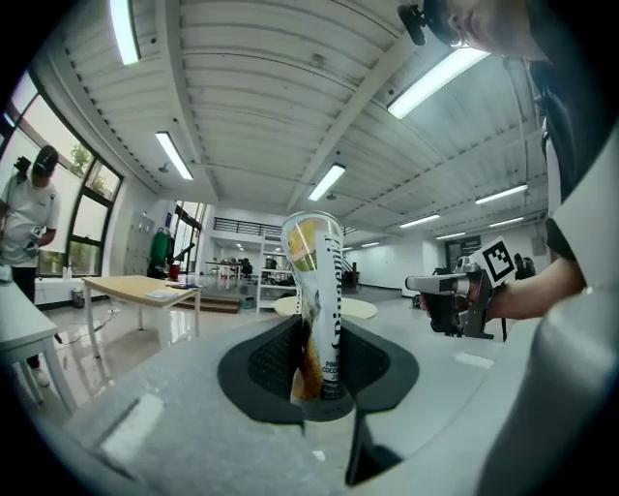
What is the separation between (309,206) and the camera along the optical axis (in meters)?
4.056

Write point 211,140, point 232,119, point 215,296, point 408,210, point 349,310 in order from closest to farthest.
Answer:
1. point 349,310
2. point 232,119
3. point 211,140
4. point 215,296
5. point 408,210

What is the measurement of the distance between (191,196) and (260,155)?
2486mm

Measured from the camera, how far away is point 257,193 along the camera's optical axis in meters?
3.384

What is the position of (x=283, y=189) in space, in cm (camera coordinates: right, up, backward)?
(-64.0, 126.0, -319.3)

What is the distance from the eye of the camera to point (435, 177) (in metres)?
1.934

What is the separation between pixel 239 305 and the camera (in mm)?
3015

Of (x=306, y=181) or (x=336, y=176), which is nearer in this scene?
(x=336, y=176)

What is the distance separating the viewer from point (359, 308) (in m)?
1.200

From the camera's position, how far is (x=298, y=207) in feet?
13.561

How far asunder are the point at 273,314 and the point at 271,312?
159 mm

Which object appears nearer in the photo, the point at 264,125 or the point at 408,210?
the point at 264,125

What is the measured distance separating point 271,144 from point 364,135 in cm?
133.3

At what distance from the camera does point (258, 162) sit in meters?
2.284

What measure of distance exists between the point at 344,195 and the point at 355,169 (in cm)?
86.3

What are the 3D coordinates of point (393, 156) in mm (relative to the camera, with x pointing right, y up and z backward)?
(1274, 1382, -1922)

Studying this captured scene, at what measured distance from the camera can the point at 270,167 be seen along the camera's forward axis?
2423 mm

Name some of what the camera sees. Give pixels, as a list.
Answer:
- can [316,300]
